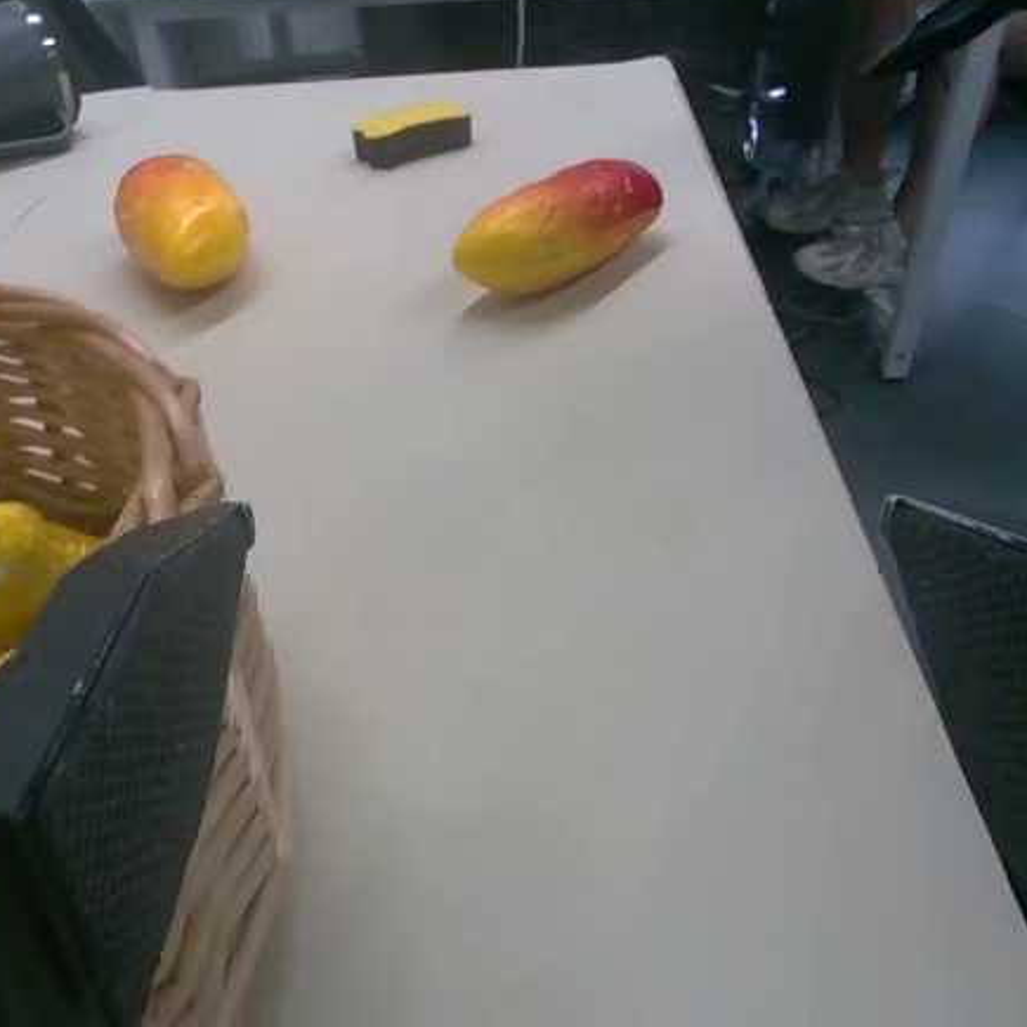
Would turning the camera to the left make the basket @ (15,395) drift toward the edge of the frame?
no
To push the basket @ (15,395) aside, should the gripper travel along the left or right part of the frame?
left
